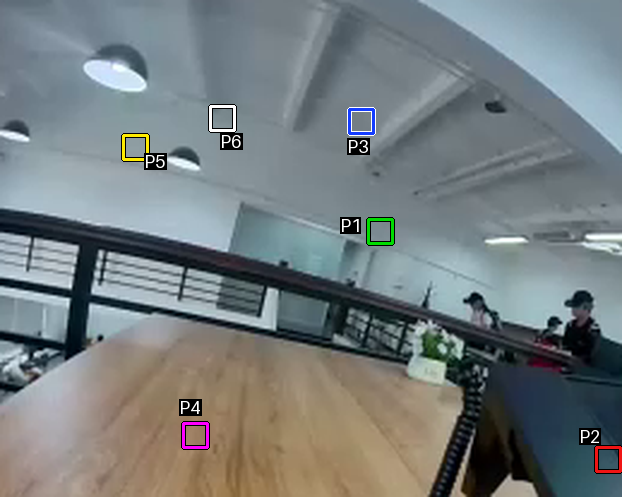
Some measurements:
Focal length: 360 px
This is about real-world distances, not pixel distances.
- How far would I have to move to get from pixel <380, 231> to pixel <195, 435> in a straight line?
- 557 centimetres
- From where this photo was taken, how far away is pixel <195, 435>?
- 42 centimetres
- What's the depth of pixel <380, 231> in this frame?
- 583 centimetres
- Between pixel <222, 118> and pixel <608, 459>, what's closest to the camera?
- pixel <608, 459>
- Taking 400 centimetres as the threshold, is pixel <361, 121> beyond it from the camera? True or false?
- true
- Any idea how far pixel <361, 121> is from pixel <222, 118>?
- 203 centimetres
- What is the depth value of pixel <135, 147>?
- 544 centimetres
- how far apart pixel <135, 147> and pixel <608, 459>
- 616 centimetres
